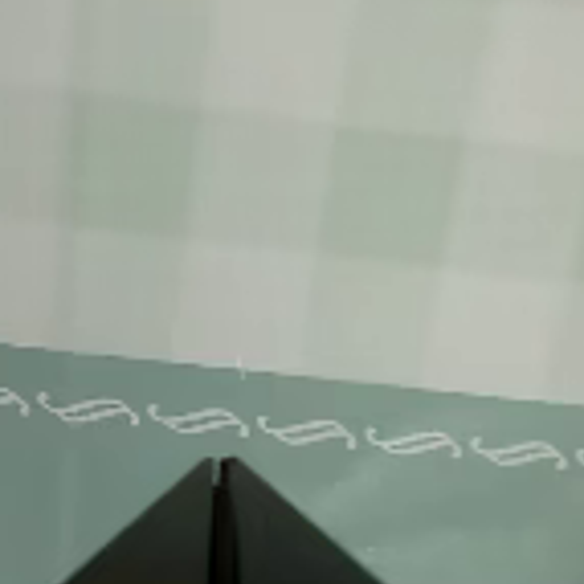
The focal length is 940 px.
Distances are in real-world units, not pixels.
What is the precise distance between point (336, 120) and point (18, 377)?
129mm

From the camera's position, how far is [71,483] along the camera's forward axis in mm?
306

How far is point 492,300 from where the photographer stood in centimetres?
30.5

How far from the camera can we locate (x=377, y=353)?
0.306m

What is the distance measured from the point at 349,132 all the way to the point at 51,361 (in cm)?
11.8

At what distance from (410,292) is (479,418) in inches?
2.00

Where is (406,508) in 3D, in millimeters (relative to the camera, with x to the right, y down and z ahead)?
(39, 74, 322)

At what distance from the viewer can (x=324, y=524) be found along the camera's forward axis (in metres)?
0.321

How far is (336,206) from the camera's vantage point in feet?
0.955

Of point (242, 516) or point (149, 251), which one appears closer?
point (242, 516)

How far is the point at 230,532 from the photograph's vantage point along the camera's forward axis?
0.167 meters

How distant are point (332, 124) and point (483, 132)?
0.046 meters

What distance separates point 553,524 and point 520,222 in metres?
0.108

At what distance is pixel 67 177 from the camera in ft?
0.915

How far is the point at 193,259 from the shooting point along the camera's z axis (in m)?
0.291

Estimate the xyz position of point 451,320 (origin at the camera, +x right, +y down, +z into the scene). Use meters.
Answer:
(0.051, 0.009, 0.306)

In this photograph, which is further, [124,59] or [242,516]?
[124,59]

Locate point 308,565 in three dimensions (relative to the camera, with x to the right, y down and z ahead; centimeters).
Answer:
(0.2, 4.1, 14.0)

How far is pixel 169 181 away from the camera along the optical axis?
0.928 ft

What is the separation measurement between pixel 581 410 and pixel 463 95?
0.113 m
